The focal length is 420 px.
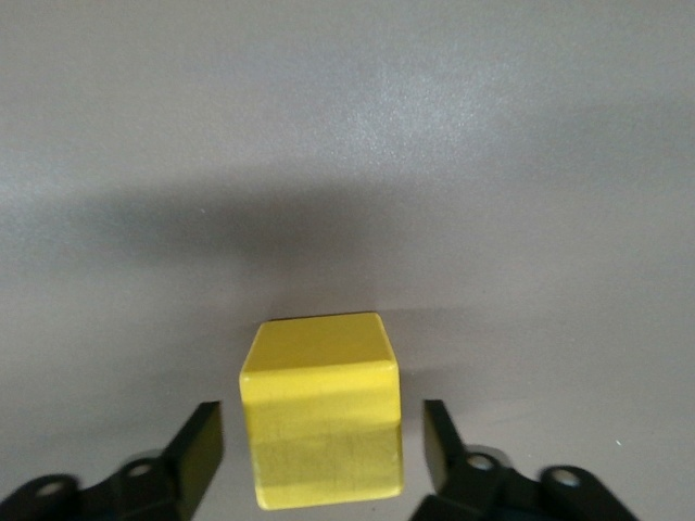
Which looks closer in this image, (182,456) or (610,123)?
(182,456)

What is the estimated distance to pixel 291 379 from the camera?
0.13m

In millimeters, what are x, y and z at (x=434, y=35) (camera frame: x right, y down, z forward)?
(31, -83, 153)

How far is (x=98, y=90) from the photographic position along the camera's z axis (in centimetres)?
15.1

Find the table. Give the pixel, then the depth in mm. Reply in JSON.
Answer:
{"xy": [348, 130], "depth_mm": 159}

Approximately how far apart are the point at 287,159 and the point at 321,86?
30 mm

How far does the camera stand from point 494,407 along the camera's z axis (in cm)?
18.6

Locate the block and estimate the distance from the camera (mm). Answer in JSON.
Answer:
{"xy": [321, 422], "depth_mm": 128}

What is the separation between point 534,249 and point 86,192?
17.8cm

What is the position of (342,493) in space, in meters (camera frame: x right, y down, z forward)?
(-0.002, 0.074, 0.133)

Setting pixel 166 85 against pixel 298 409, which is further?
pixel 166 85

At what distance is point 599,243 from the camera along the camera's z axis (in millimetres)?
173

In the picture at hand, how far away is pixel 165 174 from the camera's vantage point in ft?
0.52

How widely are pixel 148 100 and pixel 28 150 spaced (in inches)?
1.91

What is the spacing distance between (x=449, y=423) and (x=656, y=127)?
0.463 ft

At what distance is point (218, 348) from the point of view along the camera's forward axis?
17.3cm

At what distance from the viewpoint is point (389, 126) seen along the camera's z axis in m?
0.16

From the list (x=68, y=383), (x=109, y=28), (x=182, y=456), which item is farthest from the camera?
(x=68, y=383)

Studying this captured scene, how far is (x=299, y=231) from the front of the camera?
0.543 ft
